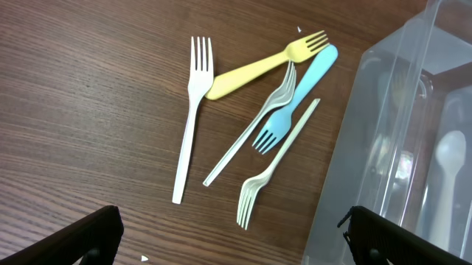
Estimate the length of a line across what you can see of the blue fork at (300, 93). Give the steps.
Real span ≈ 15.6 cm
Edge pixels: (258, 151), (335, 48)
Span in pixels = √((335 - 258)² + (151 - 48)²) = 129 px
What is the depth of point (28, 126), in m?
0.223
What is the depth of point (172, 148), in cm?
24.6
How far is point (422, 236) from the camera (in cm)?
29.3
